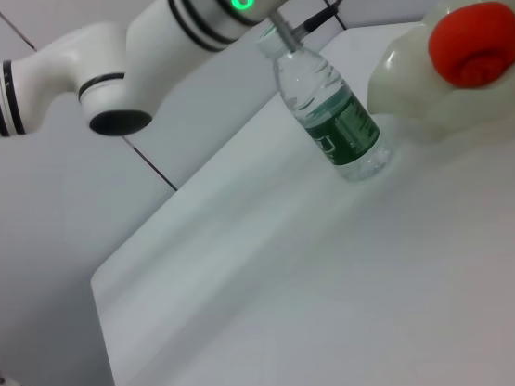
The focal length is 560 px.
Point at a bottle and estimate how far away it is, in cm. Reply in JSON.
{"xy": [314, 90], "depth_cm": 53.6}
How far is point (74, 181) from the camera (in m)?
0.892
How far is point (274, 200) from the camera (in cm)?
68.6
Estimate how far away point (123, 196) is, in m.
0.929
